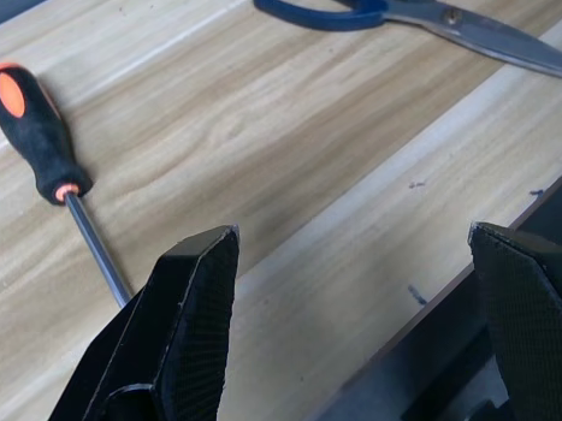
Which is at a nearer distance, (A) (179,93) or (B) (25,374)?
(B) (25,374)

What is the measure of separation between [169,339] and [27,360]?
148mm

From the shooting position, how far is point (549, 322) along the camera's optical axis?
0.224 feet

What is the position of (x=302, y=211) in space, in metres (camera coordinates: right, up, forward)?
(0.009, 0.000, 0.200)

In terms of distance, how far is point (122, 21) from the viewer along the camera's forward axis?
0.956ft

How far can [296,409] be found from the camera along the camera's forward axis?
0.161 m

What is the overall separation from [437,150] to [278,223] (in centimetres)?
7.6

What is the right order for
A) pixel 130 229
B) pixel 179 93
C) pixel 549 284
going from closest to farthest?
1. pixel 549 284
2. pixel 130 229
3. pixel 179 93

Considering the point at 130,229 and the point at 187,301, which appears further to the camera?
the point at 130,229

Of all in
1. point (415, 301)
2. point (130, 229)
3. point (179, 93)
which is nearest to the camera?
point (415, 301)

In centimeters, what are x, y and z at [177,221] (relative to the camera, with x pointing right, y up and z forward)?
(-4.4, -0.5, 20.7)

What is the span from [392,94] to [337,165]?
0.048 meters

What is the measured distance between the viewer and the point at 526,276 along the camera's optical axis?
0.077 meters

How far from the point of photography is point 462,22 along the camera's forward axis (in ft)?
0.765

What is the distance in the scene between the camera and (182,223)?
0.678 feet

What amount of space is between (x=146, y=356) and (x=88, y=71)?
24.5cm

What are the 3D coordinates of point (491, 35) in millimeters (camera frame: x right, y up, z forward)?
(104, 87, 226)

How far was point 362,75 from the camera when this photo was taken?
0.233 meters

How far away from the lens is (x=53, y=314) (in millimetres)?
193

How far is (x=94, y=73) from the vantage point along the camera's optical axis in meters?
0.268

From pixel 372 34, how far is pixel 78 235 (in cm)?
17.6

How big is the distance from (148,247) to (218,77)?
0.328 ft

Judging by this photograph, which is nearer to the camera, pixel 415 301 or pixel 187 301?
pixel 187 301
